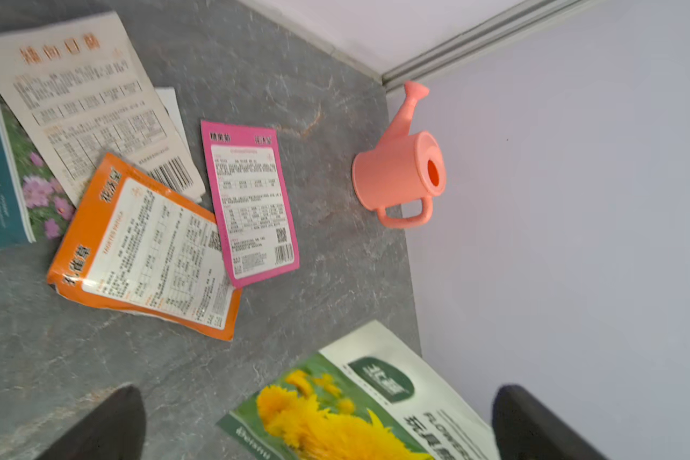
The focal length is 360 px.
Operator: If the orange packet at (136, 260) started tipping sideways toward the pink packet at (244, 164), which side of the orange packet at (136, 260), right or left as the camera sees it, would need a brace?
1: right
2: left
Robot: 1
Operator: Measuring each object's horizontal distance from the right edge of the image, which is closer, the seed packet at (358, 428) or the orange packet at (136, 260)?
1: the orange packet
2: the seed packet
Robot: 2
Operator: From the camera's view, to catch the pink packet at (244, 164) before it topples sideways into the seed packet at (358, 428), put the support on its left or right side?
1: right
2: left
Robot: 1
